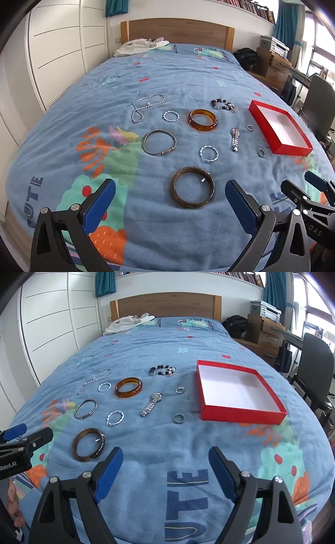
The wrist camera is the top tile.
The distance from the camera to the point at 127,207 minus the distance to the point at 92,217 comes out to 4.5 inches.
The Euclidean distance from the bed at 159,226 to the point at 94,223 measures 4.8 inches.
The bed at 159,226 appears at a camera distance of 6.3 inches.
The distance between the lens and the point at 117,71 is 24.5 inches.
From the viewpoint of this photo, the point at 94,223 is 2.5 inches away.
The nearer to the camera, of the point at 280,127 and the point at 116,134, is the point at 116,134.
The point at 173,98 lies at roughly 15.1 inches from the camera.
